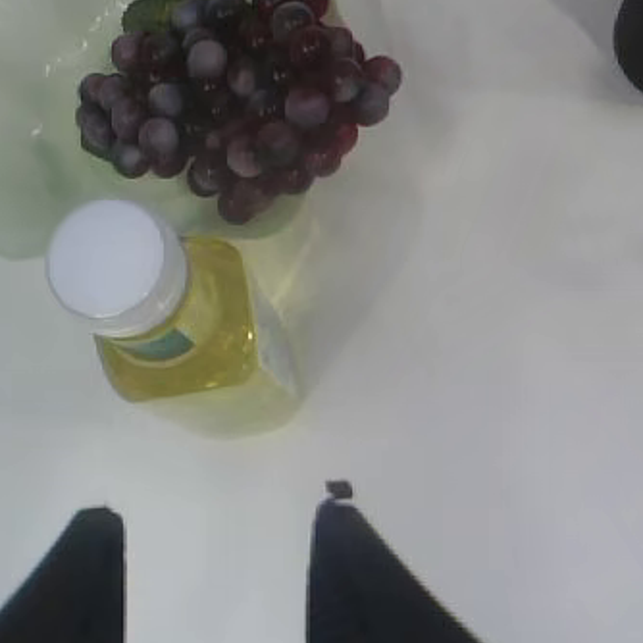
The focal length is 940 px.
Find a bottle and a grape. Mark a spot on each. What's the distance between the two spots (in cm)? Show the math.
Bottle: at (189, 339), depth ≈ 32.3 cm
Grape: at (305, 102), depth ≈ 39.2 cm
Gap in the image plane ≈ 10.8 cm
Depth gap = 39.2 − 32.3 = 6.9 cm
Straight-line distance = √(gap in the image plane² + depth gap²) = √(10.8² + 6.9²) = 12.8 cm
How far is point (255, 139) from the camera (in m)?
0.404
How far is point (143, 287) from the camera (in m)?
0.280
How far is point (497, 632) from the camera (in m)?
0.417
